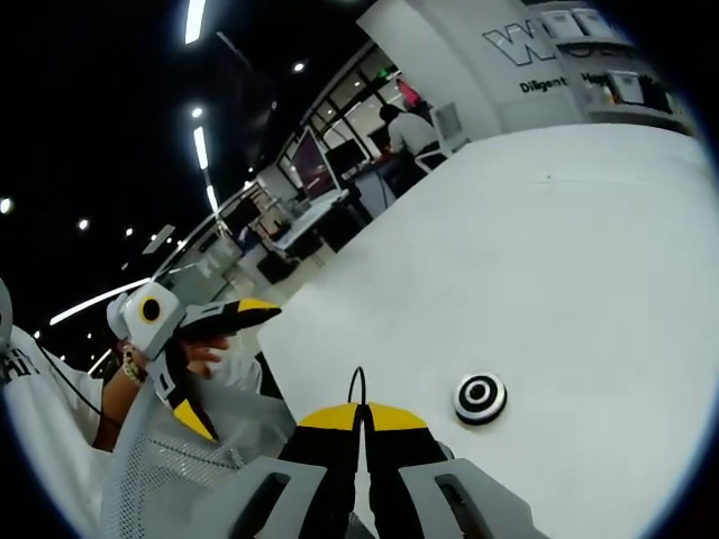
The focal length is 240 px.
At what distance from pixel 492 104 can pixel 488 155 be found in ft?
5.372

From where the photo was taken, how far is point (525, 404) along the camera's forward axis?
13.4 cm

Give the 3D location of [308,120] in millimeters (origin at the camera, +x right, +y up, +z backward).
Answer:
(-1096, 3329, -3851)

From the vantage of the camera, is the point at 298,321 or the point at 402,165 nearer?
the point at 298,321

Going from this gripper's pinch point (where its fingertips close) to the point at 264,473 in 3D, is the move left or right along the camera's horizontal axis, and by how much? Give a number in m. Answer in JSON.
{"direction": "left", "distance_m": 0.030}

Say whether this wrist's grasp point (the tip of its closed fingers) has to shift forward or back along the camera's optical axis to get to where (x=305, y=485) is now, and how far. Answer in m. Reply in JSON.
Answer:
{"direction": "back", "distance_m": 0.083}

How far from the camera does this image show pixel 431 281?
1.048 ft

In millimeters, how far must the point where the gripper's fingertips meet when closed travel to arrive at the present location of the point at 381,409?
34

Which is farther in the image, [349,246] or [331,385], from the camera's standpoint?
[349,246]

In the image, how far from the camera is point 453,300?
0.883ft

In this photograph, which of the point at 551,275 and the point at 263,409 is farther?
the point at 263,409

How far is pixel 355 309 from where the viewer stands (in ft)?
1.234

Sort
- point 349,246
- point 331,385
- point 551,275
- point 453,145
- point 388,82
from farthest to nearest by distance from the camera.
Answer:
point 388,82, point 453,145, point 349,246, point 331,385, point 551,275

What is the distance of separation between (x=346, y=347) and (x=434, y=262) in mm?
182

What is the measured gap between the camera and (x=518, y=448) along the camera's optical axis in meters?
0.111

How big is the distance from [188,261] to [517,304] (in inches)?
235.43

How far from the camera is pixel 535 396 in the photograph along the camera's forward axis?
0.435ft

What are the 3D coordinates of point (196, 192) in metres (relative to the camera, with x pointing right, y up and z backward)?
(-3.298, 1.851, -3.586)

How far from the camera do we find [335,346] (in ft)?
1.083

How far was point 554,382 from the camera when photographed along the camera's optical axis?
12.9cm

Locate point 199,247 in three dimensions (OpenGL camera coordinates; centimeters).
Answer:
(-377.2, 88.9, -450.3)

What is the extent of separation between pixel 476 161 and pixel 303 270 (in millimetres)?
3065

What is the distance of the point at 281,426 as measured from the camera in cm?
27.2

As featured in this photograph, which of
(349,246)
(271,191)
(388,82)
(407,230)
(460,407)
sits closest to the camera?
(460,407)

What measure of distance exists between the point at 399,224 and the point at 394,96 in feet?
11.373

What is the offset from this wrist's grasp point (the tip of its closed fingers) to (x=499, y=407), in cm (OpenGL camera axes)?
(9.5, -2.6, -1.0)

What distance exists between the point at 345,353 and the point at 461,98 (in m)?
2.373
